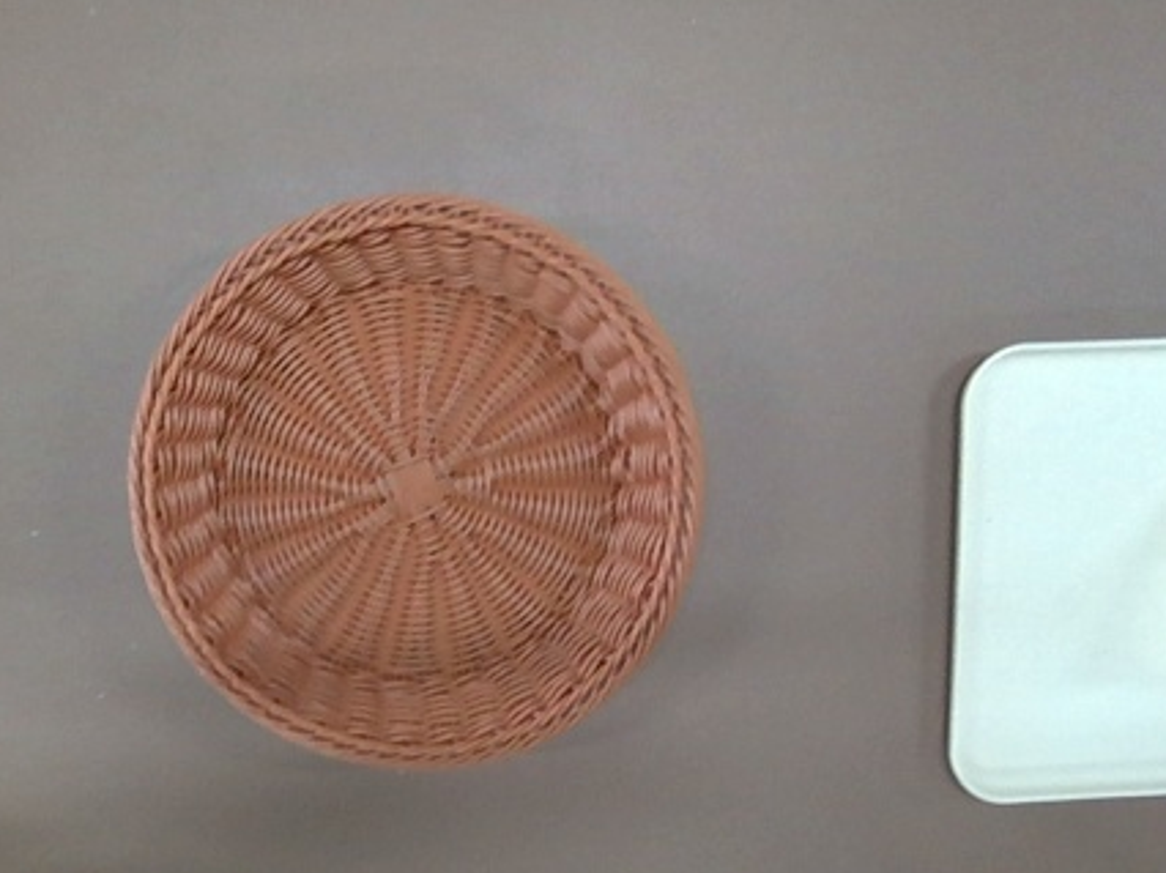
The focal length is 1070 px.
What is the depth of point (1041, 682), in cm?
61.8
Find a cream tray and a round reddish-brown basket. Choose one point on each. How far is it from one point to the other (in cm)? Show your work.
Cream tray: at (1074, 567), depth ~ 60.8 cm
Round reddish-brown basket: at (417, 480), depth ~ 58.5 cm
Gap across the image ~ 38.0 cm
Depth gap = 60.8 - 58.5 = 2.3 cm
Straight-line distance = sqrt(gap across the image**2 + depth gap**2) = sqrt(38.0**2 + 2.3**2) = 38.1 cm
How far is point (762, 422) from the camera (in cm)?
59.5
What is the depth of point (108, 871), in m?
0.629
